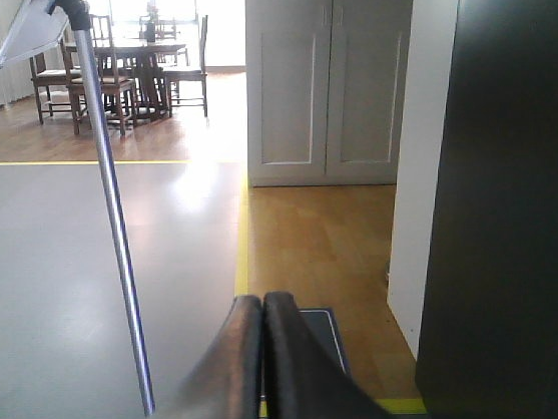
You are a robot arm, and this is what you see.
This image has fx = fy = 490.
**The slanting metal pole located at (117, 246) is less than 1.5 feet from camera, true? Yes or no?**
No

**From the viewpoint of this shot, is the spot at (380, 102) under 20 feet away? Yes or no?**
Yes

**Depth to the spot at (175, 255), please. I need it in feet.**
Close to 6.8 feet.

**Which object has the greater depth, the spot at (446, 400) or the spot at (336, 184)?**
That's the spot at (336, 184).

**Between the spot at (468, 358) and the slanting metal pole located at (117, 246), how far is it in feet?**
Close to 2.4 feet.

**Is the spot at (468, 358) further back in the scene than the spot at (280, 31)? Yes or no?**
No

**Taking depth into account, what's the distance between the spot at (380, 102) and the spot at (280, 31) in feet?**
About 2.1 feet apart.

